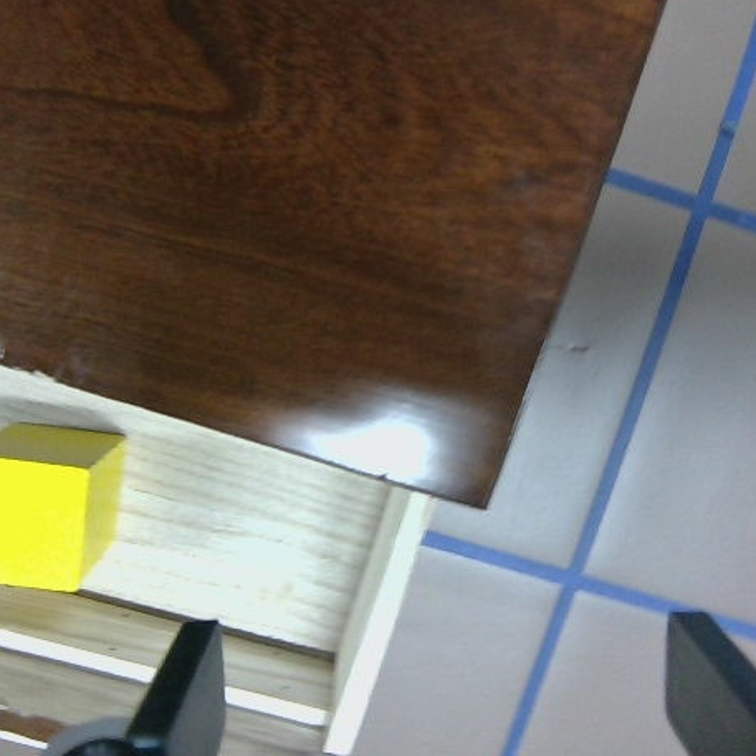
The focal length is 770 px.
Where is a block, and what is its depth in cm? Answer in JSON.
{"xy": [35, 487], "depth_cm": 28.6}
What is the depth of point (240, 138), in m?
0.237
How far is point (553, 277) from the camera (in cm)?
24.8
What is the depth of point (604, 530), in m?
0.483
